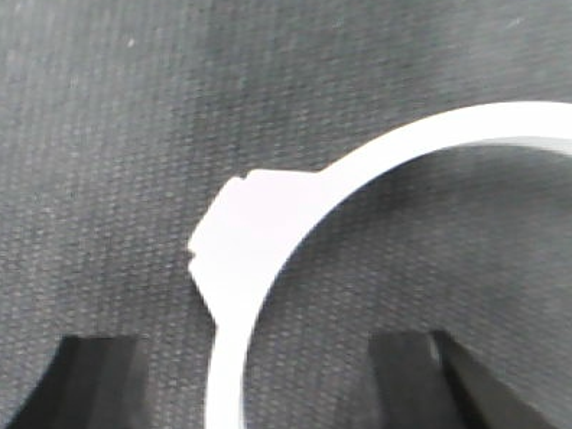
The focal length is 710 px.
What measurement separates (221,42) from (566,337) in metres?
0.108

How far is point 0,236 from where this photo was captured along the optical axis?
0.575ft

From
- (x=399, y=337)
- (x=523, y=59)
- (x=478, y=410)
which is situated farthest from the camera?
(x=523, y=59)

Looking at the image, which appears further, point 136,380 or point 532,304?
point 532,304

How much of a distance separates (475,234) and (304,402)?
0.058m

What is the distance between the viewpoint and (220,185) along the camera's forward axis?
6.86 inches

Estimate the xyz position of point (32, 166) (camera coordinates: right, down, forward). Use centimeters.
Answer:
(-6.3, -1.2, 17.5)

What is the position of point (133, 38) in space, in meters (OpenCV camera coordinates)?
(-0.038, -0.044, 0.175)

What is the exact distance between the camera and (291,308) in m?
0.176

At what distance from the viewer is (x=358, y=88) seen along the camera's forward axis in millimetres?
174

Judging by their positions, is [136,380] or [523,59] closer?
[136,380]

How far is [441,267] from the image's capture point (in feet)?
0.573

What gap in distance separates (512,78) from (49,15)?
11.4 centimetres

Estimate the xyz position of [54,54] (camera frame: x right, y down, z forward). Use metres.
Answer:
(-0.058, -0.040, 0.175)

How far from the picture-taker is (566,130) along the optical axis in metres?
0.144

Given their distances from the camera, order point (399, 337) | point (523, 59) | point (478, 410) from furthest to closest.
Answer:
point (523, 59) → point (399, 337) → point (478, 410)

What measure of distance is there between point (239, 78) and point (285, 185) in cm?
4.9

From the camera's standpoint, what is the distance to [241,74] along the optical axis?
6.88 inches

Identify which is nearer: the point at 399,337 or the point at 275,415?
the point at 399,337

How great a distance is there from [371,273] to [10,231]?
0.089 m

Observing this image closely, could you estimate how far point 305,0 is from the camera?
0.175 m

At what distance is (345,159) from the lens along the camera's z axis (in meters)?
0.137
